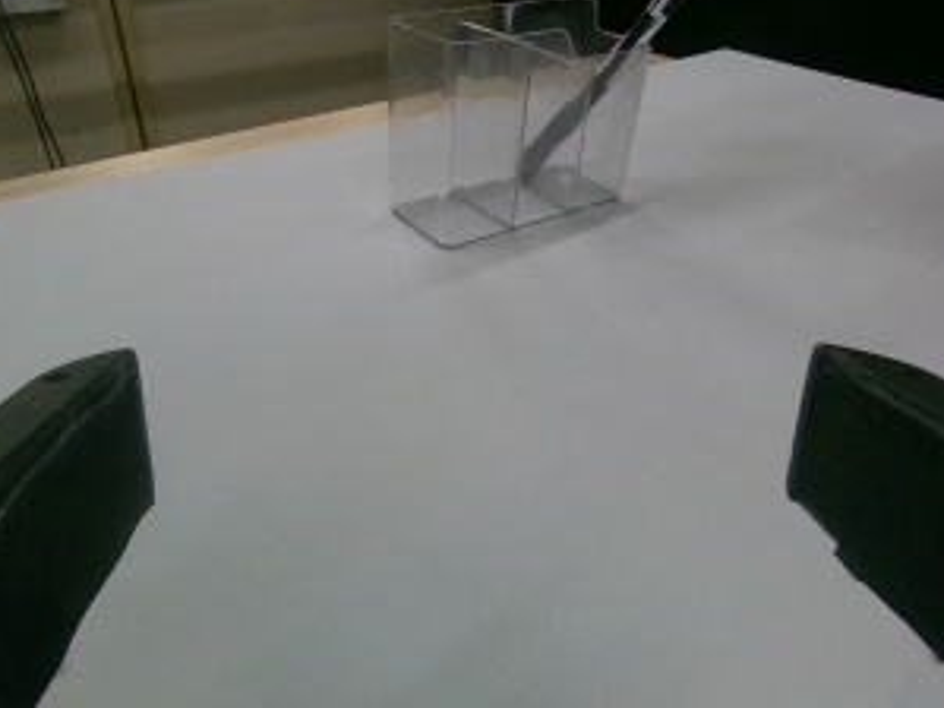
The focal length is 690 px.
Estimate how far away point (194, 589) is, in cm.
18.9
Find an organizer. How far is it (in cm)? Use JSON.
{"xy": [497, 64], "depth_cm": 29.9}
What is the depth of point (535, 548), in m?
0.201
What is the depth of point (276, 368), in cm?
26.9
